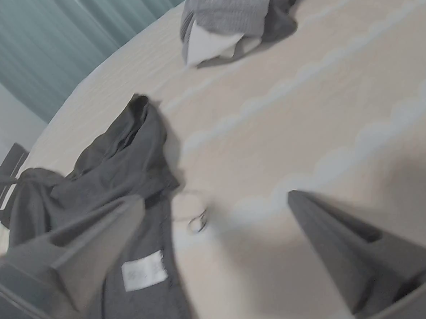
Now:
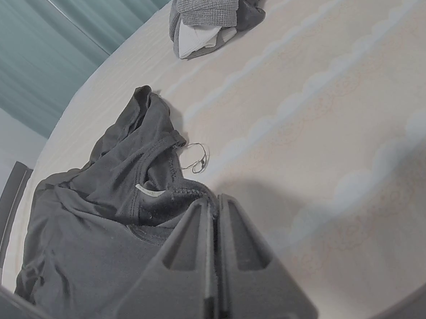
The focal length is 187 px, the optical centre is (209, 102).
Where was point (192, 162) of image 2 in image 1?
[187, 215]
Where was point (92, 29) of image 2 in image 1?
[103, 19]
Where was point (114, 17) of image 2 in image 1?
[127, 9]
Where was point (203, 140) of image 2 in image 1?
[205, 186]
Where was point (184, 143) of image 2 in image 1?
[178, 185]
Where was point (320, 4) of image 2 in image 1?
[369, 22]
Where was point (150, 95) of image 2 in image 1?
[148, 106]
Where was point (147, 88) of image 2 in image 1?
[144, 98]
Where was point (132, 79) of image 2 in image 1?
[133, 80]
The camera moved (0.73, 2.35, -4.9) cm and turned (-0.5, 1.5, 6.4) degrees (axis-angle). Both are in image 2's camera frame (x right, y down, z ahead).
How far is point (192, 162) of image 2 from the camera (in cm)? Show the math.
In image 1: (187, 215)
Lens distortion: too large to triangulate
Depth ≈ 16.5 cm
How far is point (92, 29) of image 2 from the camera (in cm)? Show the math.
In image 1: (103, 19)
Lens distortion: too large to triangulate
Depth ≈ 132.3 cm
